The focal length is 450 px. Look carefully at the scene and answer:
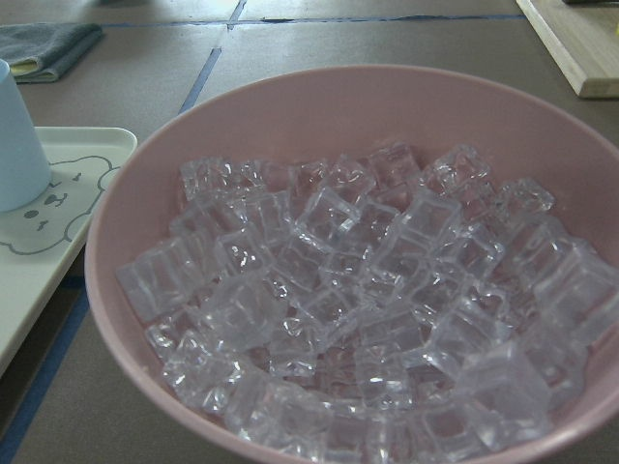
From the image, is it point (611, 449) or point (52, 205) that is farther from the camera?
point (52, 205)

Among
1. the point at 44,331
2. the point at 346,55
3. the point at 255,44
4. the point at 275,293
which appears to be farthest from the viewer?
the point at 255,44

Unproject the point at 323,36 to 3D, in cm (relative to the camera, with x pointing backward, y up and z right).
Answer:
(-49.9, 22.0, 1.5)

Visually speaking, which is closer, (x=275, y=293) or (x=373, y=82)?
(x=275, y=293)

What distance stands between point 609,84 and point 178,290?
0.385 meters

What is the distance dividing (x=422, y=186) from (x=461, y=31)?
0.339 metres

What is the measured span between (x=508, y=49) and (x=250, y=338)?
0.428 metres

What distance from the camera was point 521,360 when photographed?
14.5 cm

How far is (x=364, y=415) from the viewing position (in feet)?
0.467

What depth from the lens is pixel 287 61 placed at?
46.4 cm

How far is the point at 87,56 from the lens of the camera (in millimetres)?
505

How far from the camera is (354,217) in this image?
0.214 m

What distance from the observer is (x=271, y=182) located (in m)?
0.236

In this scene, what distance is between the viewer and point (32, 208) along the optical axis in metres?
0.324

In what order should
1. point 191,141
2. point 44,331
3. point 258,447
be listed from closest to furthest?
point 258,447 < point 191,141 < point 44,331

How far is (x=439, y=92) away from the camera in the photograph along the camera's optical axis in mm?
228

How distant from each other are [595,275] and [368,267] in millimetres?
82

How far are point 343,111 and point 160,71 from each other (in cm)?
30.0

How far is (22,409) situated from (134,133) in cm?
23.9

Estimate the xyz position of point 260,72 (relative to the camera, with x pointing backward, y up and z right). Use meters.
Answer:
(-0.451, 0.163, -0.049)

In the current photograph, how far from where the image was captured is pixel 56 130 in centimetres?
38.3

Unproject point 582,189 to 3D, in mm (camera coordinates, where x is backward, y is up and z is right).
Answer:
(-189, 19, 115)

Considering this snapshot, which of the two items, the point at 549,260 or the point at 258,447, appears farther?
the point at 549,260
